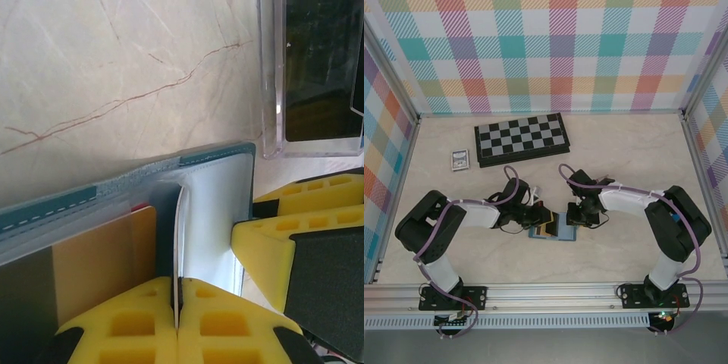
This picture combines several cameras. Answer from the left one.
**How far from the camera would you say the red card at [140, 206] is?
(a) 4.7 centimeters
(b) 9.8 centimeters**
(b)

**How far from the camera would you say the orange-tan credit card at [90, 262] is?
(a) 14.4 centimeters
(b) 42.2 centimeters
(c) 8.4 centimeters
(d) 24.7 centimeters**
(c)

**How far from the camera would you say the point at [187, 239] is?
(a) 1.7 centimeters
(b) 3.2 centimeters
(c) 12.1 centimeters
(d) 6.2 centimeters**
(c)

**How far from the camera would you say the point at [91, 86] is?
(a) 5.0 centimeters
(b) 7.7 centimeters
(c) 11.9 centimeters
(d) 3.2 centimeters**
(b)

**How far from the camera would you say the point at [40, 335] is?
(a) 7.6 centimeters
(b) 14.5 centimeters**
(a)

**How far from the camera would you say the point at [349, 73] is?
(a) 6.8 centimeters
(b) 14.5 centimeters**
(b)

